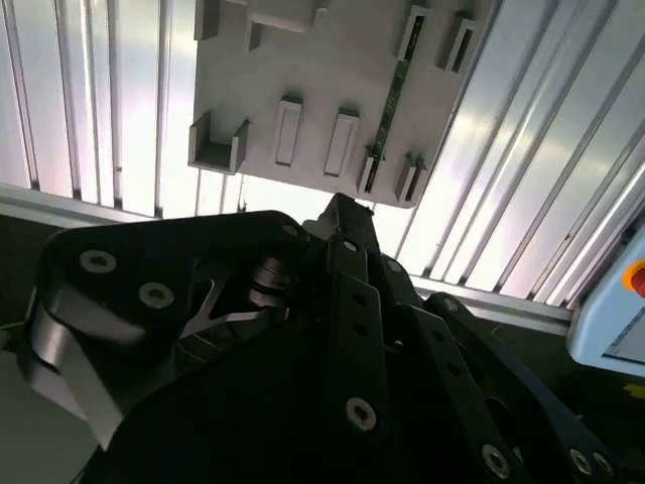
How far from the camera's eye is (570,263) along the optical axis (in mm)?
405

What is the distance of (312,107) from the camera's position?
0.323 m

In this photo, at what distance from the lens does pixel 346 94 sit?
12.49 inches

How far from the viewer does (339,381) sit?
6.9cm

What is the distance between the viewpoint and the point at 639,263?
0.360m

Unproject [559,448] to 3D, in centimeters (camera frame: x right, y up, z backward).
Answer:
(4.9, -4.3, -8.1)

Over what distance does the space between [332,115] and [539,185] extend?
0.200m

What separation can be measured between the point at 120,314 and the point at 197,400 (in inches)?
0.79

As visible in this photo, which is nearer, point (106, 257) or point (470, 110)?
point (106, 257)

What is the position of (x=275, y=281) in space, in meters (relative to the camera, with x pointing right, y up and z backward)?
(-0.013, -0.012, -0.113)

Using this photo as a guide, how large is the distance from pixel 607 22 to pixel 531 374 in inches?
12.35

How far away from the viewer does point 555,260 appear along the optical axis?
0.405 m

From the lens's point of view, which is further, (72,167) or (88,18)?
(72,167)

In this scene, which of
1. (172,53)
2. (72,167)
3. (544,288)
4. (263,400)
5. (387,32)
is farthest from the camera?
(544,288)

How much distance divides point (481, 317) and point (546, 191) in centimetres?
15.7

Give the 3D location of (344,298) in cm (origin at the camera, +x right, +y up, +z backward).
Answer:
(0.5, -1.4, -9.2)

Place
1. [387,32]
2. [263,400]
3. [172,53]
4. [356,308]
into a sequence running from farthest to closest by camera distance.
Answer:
[172,53], [387,32], [356,308], [263,400]

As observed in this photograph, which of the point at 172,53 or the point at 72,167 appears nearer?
the point at 172,53

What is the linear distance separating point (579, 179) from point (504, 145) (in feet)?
0.266

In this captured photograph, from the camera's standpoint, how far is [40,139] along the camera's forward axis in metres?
0.356

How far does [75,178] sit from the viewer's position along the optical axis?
379 millimetres

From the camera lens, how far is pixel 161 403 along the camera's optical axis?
0.060 m

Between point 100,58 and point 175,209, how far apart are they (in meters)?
0.141
